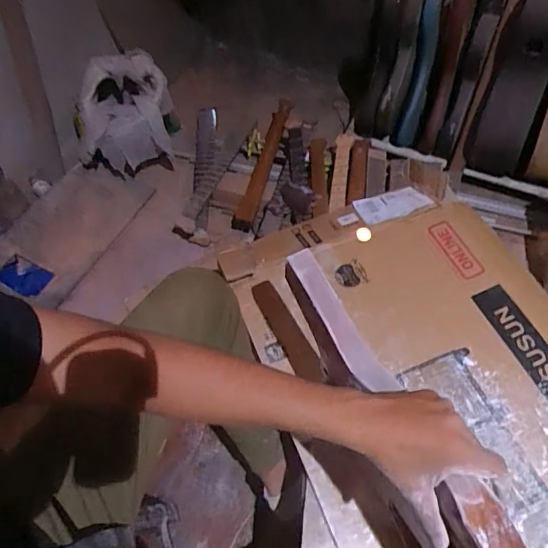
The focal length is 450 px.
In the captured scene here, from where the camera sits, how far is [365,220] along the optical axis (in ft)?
3.100

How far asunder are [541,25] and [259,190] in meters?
0.887

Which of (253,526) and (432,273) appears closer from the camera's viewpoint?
(432,273)

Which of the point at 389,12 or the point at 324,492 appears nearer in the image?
the point at 324,492

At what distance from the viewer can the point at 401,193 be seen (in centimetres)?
99.2

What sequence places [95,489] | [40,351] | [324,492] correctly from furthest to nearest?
1. [324,492]
2. [95,489]
3. [40,351]

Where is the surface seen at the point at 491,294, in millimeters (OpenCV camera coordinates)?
(395, 38, 816)

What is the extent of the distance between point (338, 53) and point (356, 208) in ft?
3.328

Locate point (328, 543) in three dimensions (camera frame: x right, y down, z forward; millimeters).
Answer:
(78, 384, 639)

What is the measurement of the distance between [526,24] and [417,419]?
1251 millimetres

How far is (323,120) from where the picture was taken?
1.873m

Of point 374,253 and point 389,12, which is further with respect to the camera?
point 389,12

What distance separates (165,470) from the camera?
1066 millimetres

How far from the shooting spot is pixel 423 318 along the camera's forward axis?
813 millimetres

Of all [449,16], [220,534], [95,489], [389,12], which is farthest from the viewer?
[389,12]

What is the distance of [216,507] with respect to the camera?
40.45 inches

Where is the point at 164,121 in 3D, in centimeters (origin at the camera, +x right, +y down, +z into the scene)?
(-34.1, -47.5, 139.8)

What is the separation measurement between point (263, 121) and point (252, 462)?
1.543m

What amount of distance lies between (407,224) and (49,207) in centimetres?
107.9

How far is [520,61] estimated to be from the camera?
1242 millimetres

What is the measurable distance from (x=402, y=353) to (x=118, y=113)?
1.079 metres

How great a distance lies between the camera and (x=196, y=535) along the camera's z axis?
3.289 ft

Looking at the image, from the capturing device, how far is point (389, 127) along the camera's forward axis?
150.9cm
